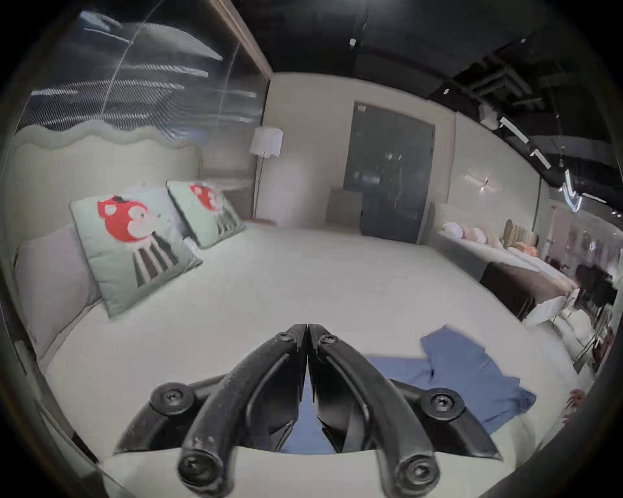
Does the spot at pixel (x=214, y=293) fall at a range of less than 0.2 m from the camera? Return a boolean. False
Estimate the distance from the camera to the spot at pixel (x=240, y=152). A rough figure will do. The depth is 2.0 m.
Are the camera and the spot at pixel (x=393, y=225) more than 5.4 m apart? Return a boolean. False
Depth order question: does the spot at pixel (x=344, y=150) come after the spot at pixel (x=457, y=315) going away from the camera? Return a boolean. True
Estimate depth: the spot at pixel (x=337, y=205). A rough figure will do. The depth is 2.0 m.
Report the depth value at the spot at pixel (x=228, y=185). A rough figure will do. 1.9 m from the camera.
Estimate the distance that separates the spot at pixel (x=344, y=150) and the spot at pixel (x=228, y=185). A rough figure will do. Around 1.7 m.
